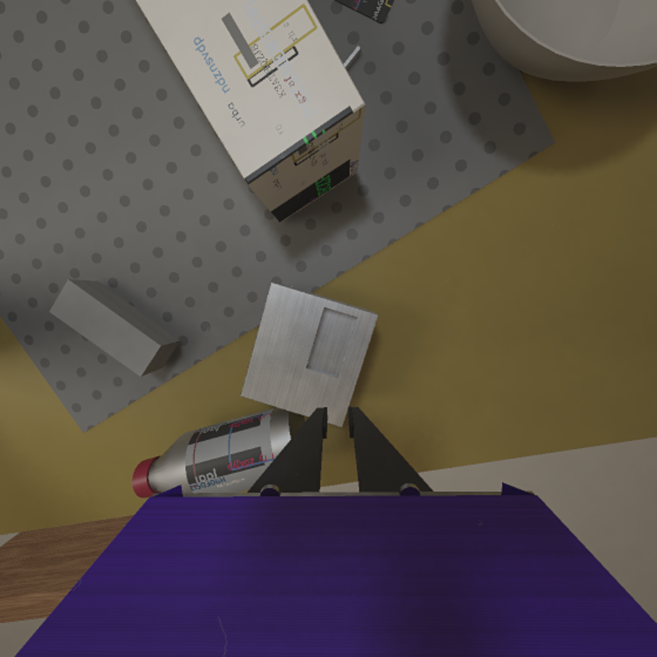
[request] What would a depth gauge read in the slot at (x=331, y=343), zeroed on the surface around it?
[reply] Roughly 0.5 centimetres.
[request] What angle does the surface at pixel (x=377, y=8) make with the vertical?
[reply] Roughly 90°.
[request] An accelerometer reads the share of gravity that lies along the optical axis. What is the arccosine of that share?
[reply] Roughly 7°.
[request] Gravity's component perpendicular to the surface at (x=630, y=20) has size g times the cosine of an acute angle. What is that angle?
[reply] Roughly 46°.
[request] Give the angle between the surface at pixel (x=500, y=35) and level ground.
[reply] Roughly 64°.
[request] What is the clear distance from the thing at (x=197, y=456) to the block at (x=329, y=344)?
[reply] Roughly 0.8 centimetres.
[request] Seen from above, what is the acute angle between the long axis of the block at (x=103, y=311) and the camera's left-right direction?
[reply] Roughly 36°.
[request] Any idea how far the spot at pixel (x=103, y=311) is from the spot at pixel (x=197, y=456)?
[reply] Roughly 13.7 centimetres.
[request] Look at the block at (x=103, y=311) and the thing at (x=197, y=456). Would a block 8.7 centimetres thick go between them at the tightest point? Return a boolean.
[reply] False
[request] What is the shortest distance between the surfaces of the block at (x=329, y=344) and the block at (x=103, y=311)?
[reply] Roughly 7.9 centimetres.
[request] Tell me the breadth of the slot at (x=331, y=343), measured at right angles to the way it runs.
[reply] Roughly 2.3 centimetres.
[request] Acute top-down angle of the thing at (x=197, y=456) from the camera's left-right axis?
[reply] Roughly 17°.
